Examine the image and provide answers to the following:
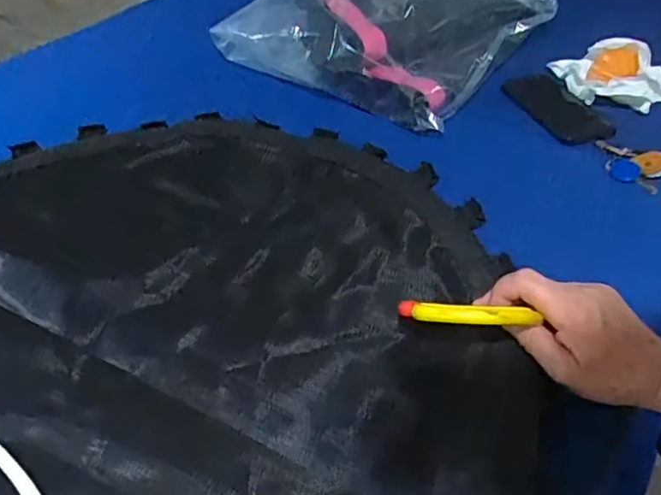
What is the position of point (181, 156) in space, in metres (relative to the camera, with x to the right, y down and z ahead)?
(-0.183, -0.113, 0.743)

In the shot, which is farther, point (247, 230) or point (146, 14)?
point (146, 14)

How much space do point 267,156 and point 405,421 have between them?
1.219 ft

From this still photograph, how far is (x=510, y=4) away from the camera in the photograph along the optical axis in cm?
86.7

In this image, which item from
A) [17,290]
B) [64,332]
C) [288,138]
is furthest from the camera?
[288,138]

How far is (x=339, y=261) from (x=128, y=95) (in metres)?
0.57

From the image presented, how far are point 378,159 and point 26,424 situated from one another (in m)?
0.45

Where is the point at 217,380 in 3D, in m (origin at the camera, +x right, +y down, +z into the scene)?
(-0.094, 0.110, 0.509)

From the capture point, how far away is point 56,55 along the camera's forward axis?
3.039 feet

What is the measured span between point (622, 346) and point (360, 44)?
50.4 cm

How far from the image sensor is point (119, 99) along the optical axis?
0.98 metres

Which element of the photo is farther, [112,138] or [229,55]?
[229,55]

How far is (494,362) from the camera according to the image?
489mm

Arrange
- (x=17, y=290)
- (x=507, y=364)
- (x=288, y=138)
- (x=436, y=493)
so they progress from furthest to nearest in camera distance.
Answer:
(x=288, y=138)
(x=17, y=290)
(x=507, y=364)
(x=436, y=493)

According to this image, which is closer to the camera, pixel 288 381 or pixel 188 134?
pixel 288 381

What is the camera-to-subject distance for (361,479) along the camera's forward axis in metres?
0.44

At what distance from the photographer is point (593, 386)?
1.466 ft

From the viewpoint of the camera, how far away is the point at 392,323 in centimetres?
53.1

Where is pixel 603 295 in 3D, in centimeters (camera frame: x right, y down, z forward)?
(21.3, 3.7, 46.0)

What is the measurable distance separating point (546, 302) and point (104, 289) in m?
0.40

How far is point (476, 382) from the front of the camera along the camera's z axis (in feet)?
1.59

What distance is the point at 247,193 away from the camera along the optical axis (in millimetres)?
689

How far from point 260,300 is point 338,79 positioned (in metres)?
0.39
